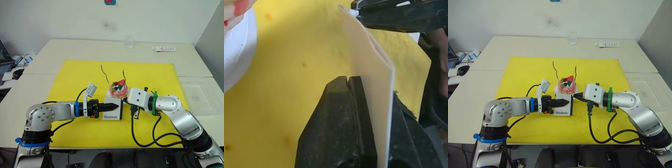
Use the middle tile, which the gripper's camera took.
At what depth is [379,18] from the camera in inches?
4.47

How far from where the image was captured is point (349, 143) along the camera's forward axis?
0.055m

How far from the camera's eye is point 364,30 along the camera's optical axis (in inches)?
3.04

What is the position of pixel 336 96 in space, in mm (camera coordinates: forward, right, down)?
(70, 0, 3)

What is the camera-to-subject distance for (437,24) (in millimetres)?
124

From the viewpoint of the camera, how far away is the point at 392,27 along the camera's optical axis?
117mm

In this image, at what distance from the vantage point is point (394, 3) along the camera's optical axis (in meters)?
0.114

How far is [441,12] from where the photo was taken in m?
0.122

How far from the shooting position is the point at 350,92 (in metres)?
0.070

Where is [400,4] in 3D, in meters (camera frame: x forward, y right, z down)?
(0.120, 0.032, -0.039)

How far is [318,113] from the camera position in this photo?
64 mm

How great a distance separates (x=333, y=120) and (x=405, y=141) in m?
0.017

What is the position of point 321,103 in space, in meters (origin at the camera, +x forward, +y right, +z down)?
(0.068, -0.004, 0.005)
